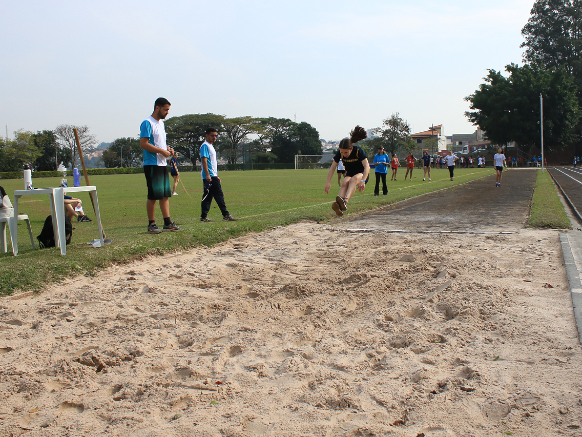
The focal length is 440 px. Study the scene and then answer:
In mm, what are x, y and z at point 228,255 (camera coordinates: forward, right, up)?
(6319, -892, -528)

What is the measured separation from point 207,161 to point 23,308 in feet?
16.7

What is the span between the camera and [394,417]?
2384 mm

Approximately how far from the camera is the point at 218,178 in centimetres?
919

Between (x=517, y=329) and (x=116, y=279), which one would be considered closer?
(x=517, y=329)

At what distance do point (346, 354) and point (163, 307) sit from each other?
1.88 m

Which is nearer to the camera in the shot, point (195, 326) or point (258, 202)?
point (195, 326)

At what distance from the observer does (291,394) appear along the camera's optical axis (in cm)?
266

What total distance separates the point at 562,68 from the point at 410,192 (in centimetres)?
5780

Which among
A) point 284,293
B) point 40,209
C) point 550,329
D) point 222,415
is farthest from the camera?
point 40,209

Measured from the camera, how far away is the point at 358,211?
37.1 feet

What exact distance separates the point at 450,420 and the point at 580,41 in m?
84.6

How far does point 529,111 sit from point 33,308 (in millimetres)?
66066

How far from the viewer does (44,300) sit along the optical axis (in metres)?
4.33

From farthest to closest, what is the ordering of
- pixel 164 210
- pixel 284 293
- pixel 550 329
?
pixel 164 210 > pixel 284 293 > pixel 550 329

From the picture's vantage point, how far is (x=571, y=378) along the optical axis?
8.79 ft

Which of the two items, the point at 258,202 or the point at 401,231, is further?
the point at 258,202

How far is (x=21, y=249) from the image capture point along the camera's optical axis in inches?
259

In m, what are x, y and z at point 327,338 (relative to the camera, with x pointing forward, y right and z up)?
(3.50, 0.29, -0.94)

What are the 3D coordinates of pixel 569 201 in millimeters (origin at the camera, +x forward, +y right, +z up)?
(13800, 8649, 532)

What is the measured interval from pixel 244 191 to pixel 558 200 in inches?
468

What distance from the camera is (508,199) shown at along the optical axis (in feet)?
46.5

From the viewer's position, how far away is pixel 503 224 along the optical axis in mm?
8653
